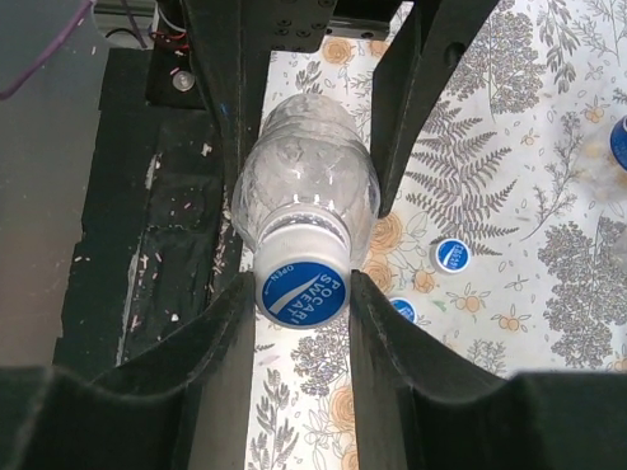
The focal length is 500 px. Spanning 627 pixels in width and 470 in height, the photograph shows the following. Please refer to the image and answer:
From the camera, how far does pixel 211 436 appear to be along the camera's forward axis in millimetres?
71

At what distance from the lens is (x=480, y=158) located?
440 mm

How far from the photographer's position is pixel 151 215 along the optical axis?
1.422 feet

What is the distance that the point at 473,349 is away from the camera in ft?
1.340

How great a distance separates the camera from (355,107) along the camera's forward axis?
17.67 inches

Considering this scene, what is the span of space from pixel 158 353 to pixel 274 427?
33.8 cm

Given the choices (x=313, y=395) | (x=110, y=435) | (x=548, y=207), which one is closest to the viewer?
(x=110, y=435)

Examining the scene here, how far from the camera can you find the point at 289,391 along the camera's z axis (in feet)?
1.322

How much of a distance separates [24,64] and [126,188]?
164mm

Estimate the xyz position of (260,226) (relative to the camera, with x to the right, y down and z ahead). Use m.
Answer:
(-0.018, -0.003, 0.173)

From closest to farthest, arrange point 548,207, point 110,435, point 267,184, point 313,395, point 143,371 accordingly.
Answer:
point 110,435
point 143,371
point 267,184
point 313,395
point 548,207

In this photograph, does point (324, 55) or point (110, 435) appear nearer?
point (110, 435)

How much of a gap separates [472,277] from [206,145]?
25.9cm

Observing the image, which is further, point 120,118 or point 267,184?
point 120,118

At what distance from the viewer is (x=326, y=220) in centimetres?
15.9

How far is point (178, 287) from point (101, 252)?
7.4 cm

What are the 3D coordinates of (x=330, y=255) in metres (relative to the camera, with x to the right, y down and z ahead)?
(0.005, 0.006, 0.143)

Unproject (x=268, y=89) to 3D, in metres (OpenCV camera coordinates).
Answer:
(-0.041, -0.134, 0.454)

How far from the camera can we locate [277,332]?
0.412 meters

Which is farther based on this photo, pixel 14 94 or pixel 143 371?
pixel 14 94

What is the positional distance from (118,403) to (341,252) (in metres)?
0.109

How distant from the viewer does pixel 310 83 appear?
454mm
